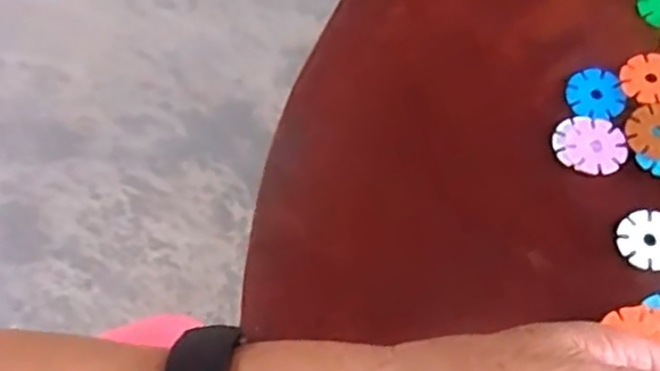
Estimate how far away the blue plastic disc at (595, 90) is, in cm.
39.7
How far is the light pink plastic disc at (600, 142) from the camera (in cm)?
38.3
